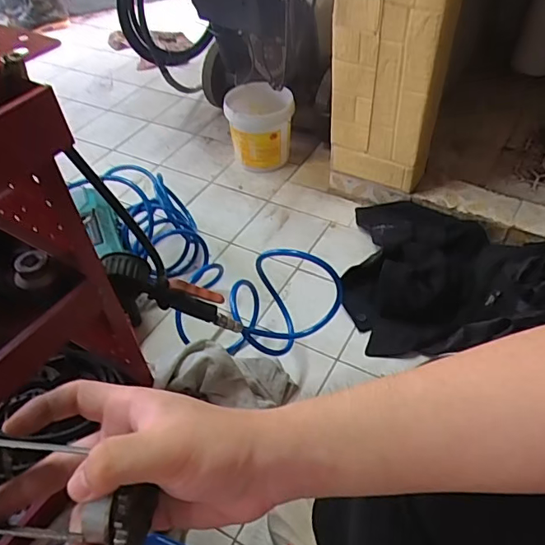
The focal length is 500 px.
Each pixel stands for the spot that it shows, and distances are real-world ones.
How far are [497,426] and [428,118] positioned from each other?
3.751ft

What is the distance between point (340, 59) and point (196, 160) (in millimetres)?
605

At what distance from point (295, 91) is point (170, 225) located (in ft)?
2.144

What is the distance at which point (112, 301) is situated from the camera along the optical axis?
0.746 metres

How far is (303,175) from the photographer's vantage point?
1.585 metres

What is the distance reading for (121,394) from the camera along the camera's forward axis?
31.1cm

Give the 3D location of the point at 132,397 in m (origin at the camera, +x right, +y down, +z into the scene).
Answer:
(-0.086, 0.077, 0.308)

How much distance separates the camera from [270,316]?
46.08 inches

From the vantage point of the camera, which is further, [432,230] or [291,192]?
[291,192]

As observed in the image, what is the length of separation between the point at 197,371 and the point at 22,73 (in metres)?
0.595

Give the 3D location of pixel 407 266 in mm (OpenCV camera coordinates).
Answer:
(295, -14, 1095)

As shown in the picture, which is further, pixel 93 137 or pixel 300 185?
pixel 93 137

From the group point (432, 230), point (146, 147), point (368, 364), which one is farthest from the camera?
point (146, 147)

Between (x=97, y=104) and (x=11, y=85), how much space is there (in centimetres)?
165.5

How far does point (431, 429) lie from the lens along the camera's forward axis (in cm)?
29.2

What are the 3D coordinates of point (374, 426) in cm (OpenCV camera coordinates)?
(6.1, 9.1, 29.5)

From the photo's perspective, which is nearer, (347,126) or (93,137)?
(347,126)

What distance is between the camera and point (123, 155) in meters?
1.710

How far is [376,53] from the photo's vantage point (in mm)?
1161

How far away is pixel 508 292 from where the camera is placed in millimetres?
1081

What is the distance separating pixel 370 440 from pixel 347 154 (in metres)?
1.187

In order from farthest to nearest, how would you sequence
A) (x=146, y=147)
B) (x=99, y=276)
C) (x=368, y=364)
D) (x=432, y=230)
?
(x=146, y=147) > (x=432, y=230) > (x=368, y=364) > (x=99, y=276)

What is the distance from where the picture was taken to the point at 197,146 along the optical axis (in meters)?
1.702
